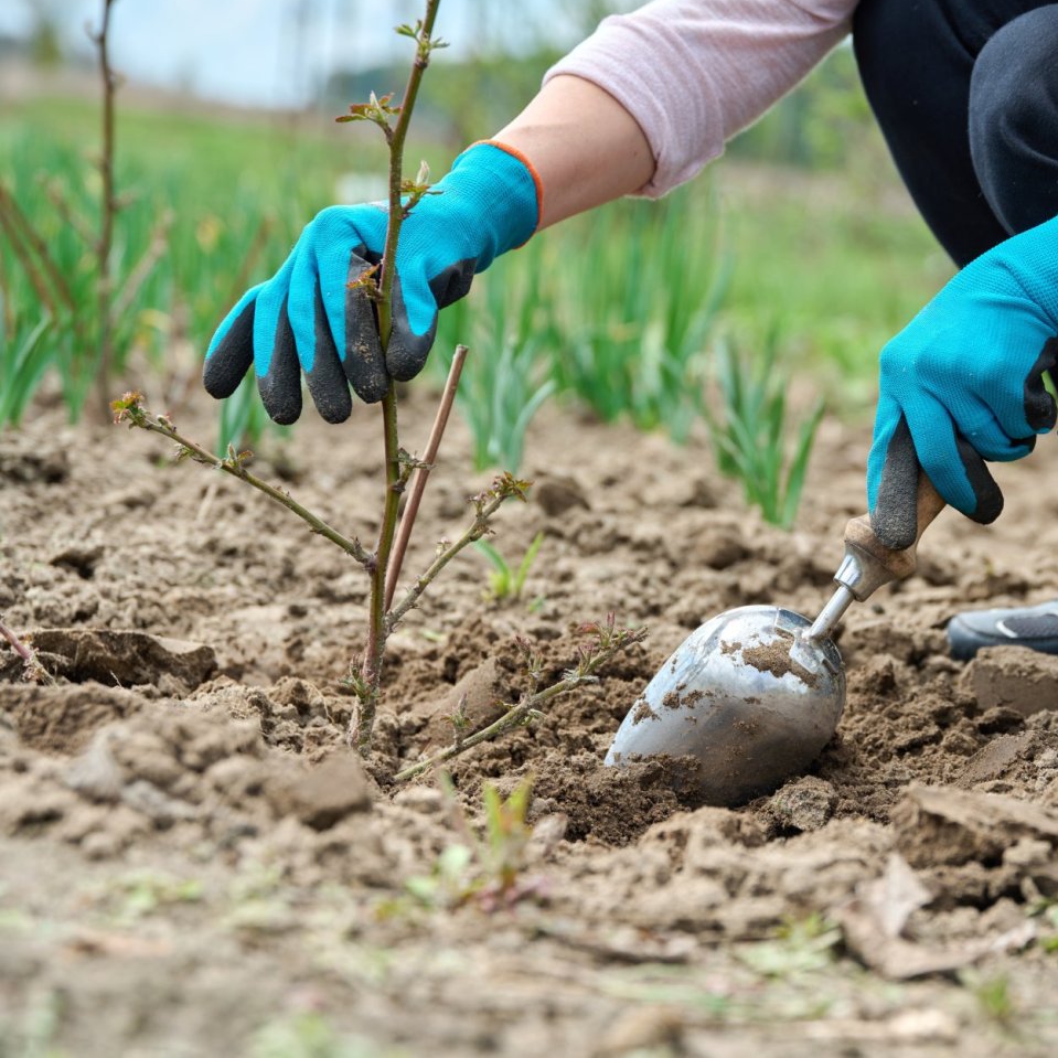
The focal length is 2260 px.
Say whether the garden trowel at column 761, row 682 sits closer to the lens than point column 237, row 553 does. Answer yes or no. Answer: Yes
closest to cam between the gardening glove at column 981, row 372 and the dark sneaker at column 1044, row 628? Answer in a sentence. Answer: Checking the gardening glove at column 981, row 372 against the dark sneaker at column 1044, row 628, the one with less depth is the gardening glove.
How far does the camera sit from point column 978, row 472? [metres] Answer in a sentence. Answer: Looking through the camera, point column 978, row 472 is about 1.14 m away.
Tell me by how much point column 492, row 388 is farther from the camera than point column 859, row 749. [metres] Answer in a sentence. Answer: The depth offset of point column 492, row 388 relative to point column 859, row 749 is 0.55 m.
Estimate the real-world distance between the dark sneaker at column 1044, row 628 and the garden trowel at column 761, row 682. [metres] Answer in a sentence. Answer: Between the dark sneaker at column 1044, row 628 and the garden trowel at column 761, row 682, the distance is 0.30 m.
